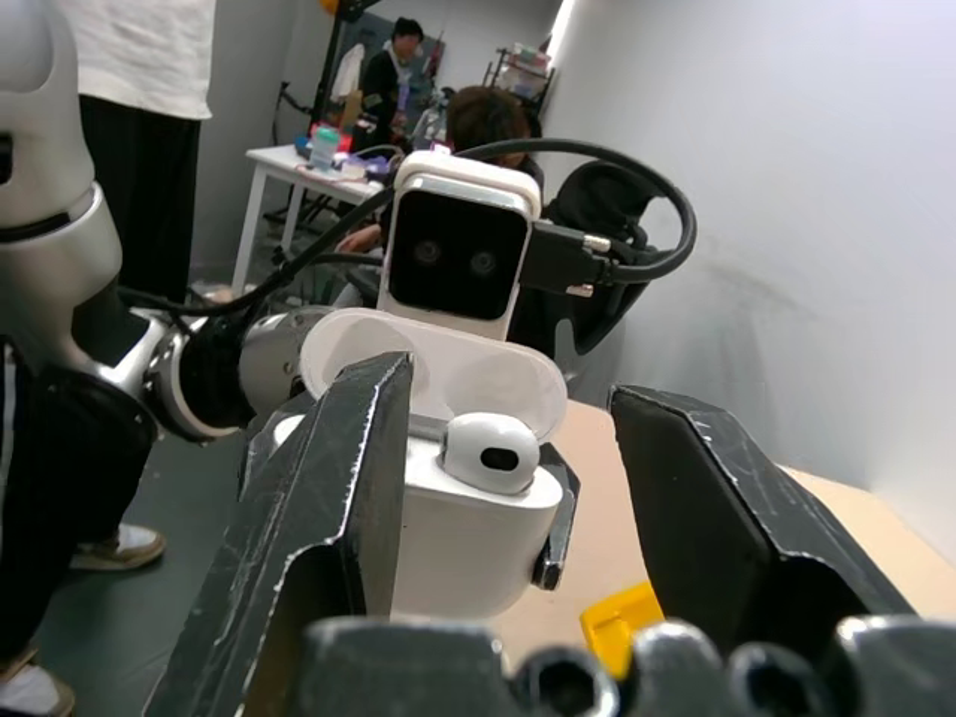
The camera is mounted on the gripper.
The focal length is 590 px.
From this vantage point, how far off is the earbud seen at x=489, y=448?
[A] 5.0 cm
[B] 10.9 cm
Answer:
B
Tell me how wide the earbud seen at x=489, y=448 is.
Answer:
1.8 cm.
